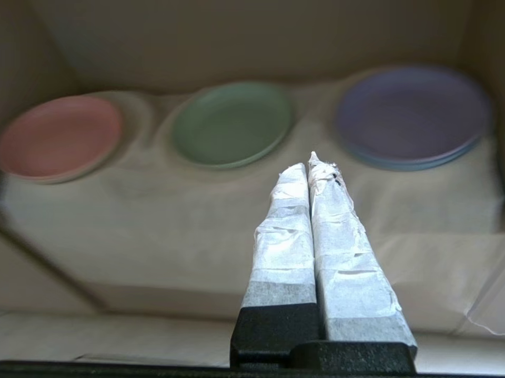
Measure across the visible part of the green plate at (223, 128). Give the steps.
True span ≈ 19.3 cm
Opposite edges: (174, 145), (291, 106)
Span in pixels = √((291 − 174)² + (145 − 106)²) = 123 px
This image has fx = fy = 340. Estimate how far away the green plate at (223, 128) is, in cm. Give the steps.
Depth = focal length × true span ÷ span in pixels = 340 × 19.3 ÷ 123 = 53.3 cm
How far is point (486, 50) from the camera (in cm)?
48.3
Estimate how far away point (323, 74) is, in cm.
64.5
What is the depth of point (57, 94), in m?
0.67
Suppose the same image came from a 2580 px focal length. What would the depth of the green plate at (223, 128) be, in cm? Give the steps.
Depth = focal length × true span ÷ span in pixels = 2580 × 19.3 ÷ 123 = 404.8 cm
